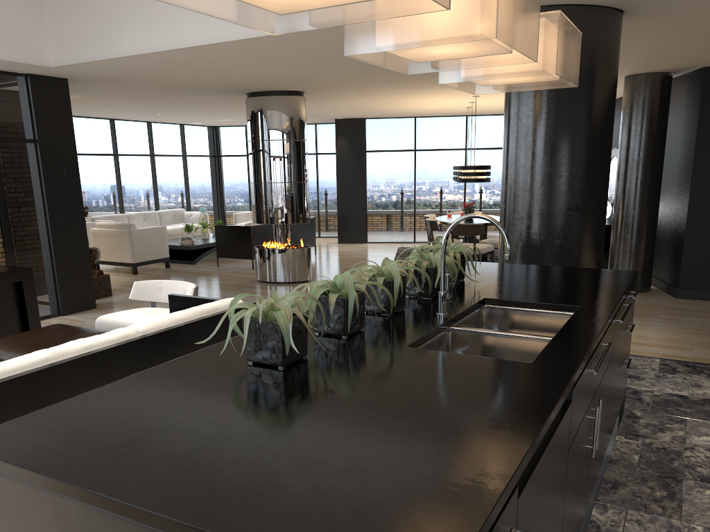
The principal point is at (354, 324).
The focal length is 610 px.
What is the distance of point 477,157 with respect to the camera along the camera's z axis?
43.7 feet

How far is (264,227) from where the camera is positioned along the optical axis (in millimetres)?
10720

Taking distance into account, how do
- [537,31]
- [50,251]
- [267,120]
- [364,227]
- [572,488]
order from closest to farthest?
[572,488] < [537,31] < [50,251] < [267,120] < [364,227]

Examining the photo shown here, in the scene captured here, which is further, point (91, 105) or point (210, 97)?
point (91, 105)

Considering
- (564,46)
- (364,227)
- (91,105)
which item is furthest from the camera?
(364,227)

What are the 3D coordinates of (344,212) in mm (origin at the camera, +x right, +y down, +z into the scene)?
(-228, -2548, 13875)

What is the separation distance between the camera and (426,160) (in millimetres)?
13482

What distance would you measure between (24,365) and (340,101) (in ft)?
26.8

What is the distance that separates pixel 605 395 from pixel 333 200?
1306cm

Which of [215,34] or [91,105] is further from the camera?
[91,105]

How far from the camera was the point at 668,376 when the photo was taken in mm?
4255

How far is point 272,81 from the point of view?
25.0ft

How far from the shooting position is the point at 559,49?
8.73 ft

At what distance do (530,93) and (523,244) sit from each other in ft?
3.57

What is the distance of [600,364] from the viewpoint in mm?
2122

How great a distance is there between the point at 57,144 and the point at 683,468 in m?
7.07

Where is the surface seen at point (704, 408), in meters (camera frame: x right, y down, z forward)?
(2.10, 0.51, 3.69)

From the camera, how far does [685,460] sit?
3.05 m

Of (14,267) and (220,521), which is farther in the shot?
(14,267)

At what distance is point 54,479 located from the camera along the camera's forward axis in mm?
1222

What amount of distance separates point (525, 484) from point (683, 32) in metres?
5.37

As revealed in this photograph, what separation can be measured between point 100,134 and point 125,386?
12.1 meters

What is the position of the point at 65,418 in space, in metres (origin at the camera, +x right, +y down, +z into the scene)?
(-0.72, 0.23, 1.52)
